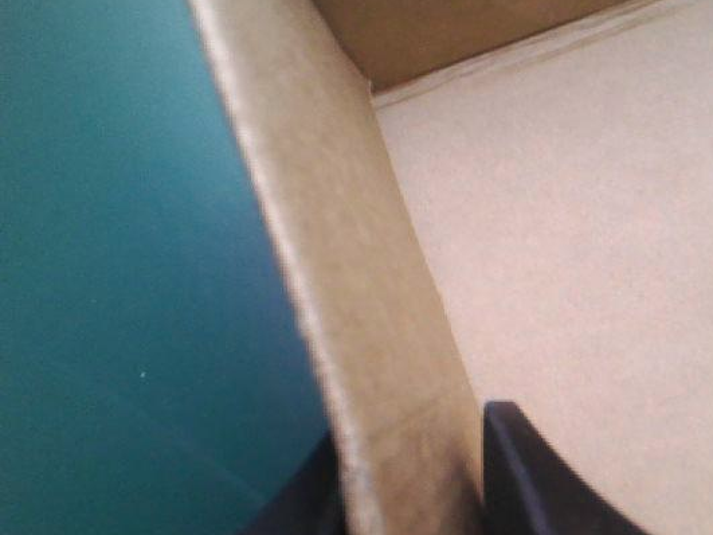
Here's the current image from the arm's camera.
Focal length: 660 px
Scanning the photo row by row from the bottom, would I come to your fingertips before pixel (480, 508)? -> no
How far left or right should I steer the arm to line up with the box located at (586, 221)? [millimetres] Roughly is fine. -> right 39
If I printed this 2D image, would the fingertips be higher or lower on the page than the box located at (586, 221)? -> lower
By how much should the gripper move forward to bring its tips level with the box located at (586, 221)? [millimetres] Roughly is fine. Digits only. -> 56
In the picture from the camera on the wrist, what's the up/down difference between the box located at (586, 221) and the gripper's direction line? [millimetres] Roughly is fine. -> up 27
